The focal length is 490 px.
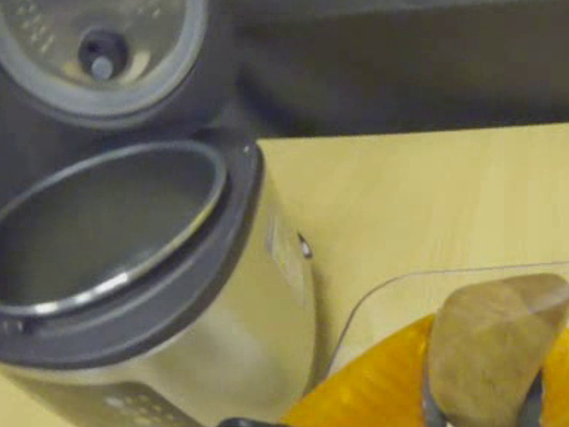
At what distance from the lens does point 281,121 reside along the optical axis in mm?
813

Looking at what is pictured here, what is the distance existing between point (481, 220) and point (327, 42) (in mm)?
396

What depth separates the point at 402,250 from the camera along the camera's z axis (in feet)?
1.35

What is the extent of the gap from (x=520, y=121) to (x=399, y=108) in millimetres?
177

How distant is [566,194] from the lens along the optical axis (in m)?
0.41

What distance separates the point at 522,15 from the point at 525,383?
0.54 metres

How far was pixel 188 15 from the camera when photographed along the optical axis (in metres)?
0.32

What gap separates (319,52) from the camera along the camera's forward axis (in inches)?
26.72

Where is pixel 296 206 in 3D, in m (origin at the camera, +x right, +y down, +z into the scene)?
(0.013, -0.010, 0.543)

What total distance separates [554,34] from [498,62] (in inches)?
3.35

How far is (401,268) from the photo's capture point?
0.39 meters

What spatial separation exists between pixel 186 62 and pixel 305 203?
0.25 m

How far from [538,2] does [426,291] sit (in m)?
0.40

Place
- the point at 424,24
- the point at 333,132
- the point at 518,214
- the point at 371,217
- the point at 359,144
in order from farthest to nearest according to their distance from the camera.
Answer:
the point at 333,132 > the point at 359,144 > the point at 424,24 > the point at 371,217 > the point at 518,214

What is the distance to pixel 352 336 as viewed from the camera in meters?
0.34

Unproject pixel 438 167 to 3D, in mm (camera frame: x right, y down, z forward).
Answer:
(173, -59, 527)

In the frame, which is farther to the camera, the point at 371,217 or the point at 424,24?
the point at 424,24

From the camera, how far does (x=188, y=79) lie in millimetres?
343

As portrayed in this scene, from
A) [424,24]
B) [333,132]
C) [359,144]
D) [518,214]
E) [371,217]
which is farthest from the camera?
[333,132]

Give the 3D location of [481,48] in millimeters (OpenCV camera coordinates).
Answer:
(236, -235, 535)

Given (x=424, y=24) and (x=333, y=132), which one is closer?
(x=424, y=24)

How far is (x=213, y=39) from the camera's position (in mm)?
327
